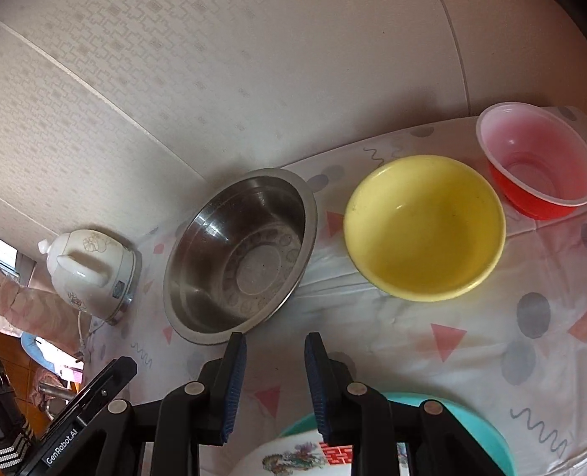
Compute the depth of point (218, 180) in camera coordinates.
0.366 m

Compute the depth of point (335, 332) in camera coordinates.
0.184 m

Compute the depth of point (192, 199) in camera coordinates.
0.393 m

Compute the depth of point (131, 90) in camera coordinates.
0.227 m

